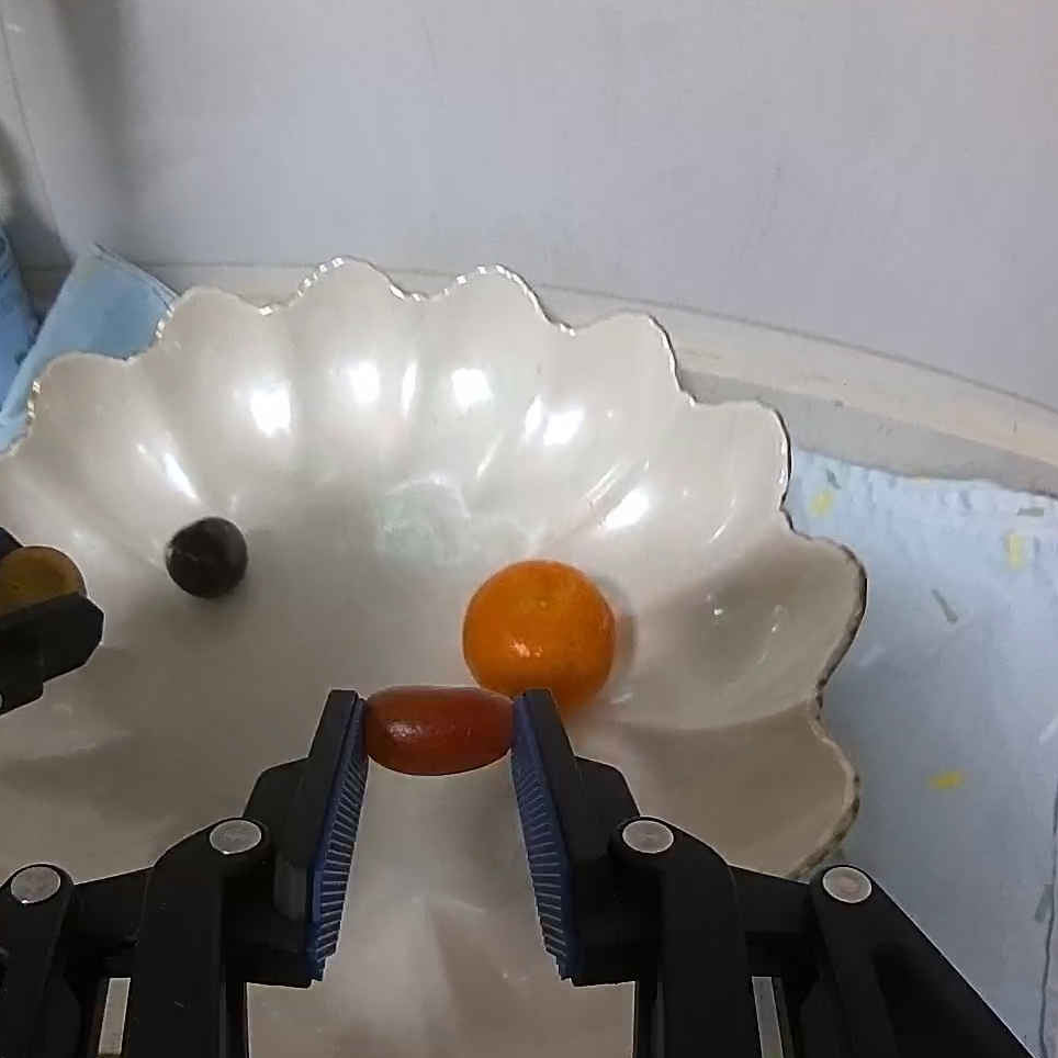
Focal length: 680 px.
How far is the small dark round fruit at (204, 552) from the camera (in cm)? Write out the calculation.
Actual size ≈ 2.7 cm
Edge pixels: (190, 523), (226, 595)
Size in the image = √((226 − 190)² + (595 − 523)²) = 80 px
Depth = focal length × actual size ÷ size in the image = 680 × 2.7 ÷ 80 = 23.0 cm
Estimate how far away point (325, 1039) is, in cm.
10.8
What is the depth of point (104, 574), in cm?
22.6
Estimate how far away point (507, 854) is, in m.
0.16
